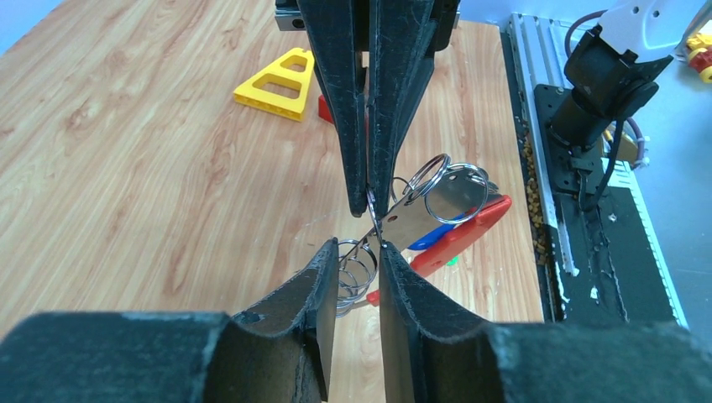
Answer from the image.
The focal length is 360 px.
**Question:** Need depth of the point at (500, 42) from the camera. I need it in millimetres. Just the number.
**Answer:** 619

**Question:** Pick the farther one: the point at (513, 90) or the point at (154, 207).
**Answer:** point at (513, 90)

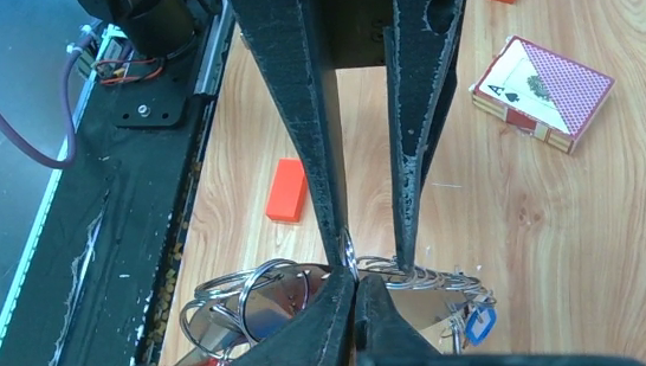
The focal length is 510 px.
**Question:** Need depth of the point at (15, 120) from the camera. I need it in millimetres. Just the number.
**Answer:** 533

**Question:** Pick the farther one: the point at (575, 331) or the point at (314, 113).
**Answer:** point at (575, 331)

